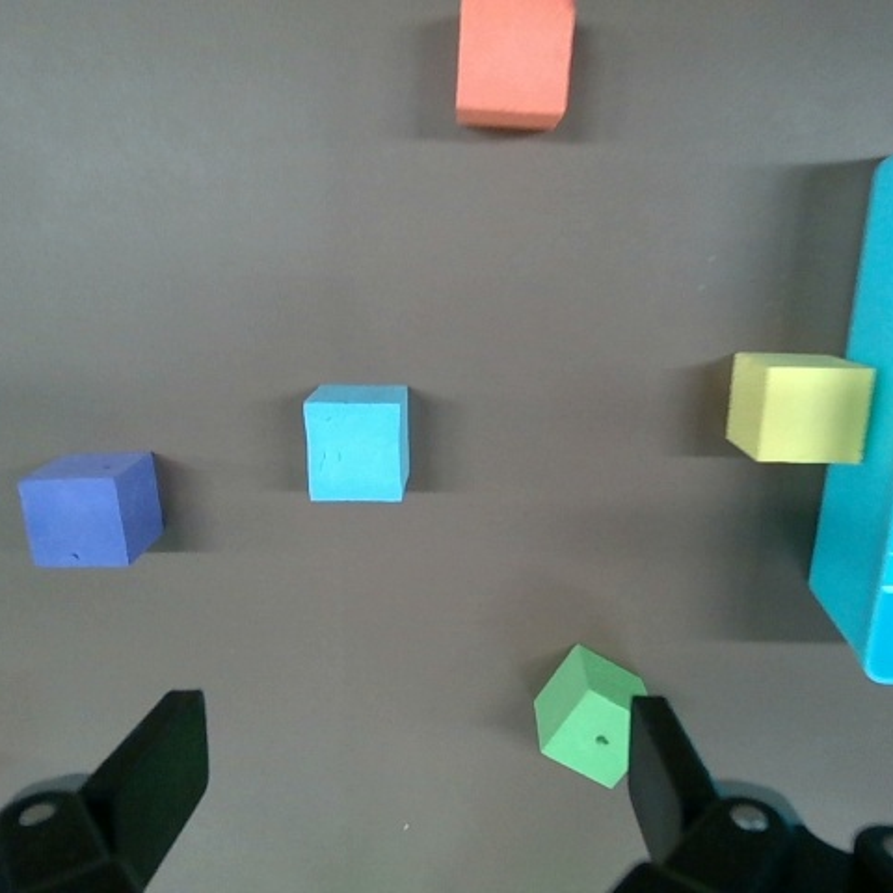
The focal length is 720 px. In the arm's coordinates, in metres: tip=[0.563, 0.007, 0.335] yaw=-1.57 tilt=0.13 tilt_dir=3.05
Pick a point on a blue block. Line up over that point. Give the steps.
Blue block: at (88, 503)
Going straight down, the gripper lands at: (456, 415)
Offset right in the picture: about -0.231 m
Offset up in the picture: about -0.042 m
Picture right, in the arm's axes = (cos(yaw), sin(yaw)) = (cos(-1.57), sin(-1.57)) = (0.001, -1.000)
Picture up, in the arm's axes = (-sin(yaw), cos(yaw)) = (1.000, 0.001)
Move = offset right * picture right + offset up * picture up = -0.231 * (0.001, -1.000) + (-0.042) * (1.000, 0.001) = (-0.042, 0.231) m
New position = tip + move = (0.563, 0.007) + (-0.042, 0.231) = (0.521, 0.238) m
Distance to move = sqrt((-0.042)^2 + 0.231^2) = 0.235 m
Already lined up (within 0.02 m)? 0.235 >= 0.02, so no
